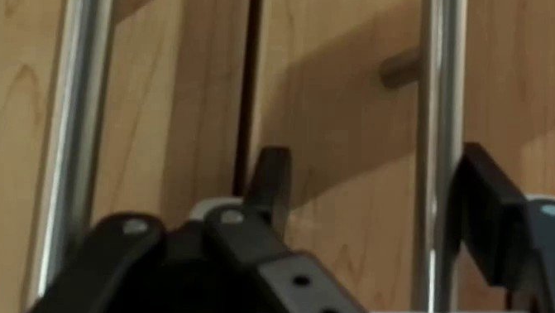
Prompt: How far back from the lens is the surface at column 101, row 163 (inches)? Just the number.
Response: 6.4

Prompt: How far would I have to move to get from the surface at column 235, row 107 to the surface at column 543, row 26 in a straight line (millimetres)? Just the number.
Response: 117

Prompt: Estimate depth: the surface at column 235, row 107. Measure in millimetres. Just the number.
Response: 177

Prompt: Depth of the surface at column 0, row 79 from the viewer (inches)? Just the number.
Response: 6.1

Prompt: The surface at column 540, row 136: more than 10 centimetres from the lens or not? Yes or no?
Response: yes

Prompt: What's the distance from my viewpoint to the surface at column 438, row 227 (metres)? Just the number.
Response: 0.159

